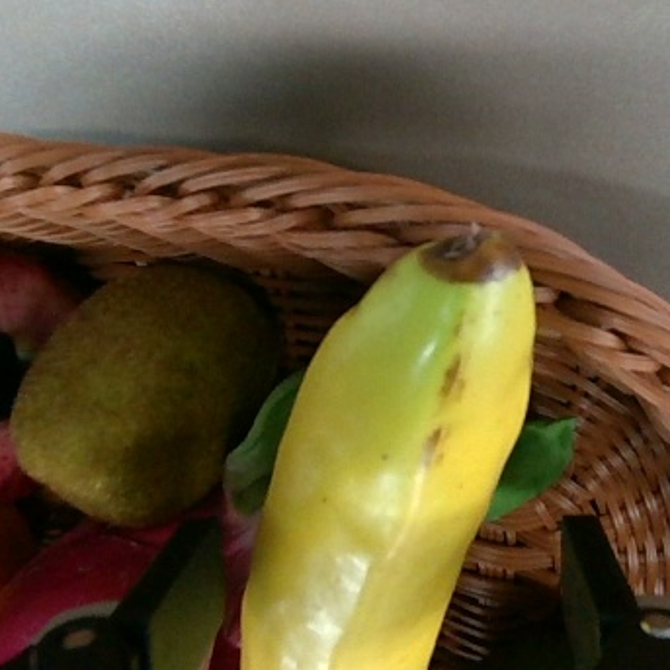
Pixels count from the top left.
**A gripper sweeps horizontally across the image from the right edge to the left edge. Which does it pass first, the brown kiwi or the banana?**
The banana

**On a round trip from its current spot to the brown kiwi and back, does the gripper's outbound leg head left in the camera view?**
Yes

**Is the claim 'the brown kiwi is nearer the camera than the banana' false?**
Yes

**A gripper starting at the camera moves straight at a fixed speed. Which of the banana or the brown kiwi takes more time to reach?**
The brown kiwi

